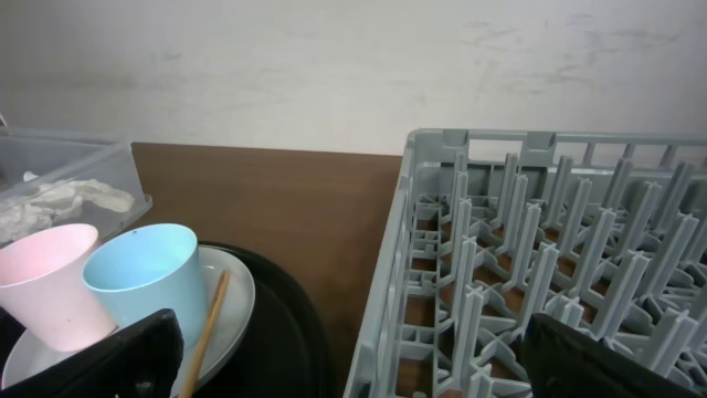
- Please verify whether the lens is less than 20 centimeters from point column 550, row 70.
(A) No
(B) Yes
- A
- i need the depth for point column 31, row 43
(A) 72 centimeters
(B) 41 centimeters
- A
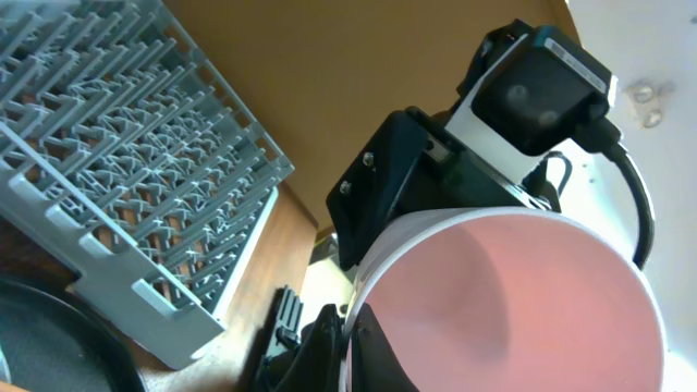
- Please verify whether the lens is less than 6 centimeters from point column 598, row 279.
(A) Yes
(B) No
- B
- i need the depth for point column 249, row 180
(A) 37 centimeters
(B) 10 centimeters
(C) 19 centimeters
(D) 73 centimeters
- D
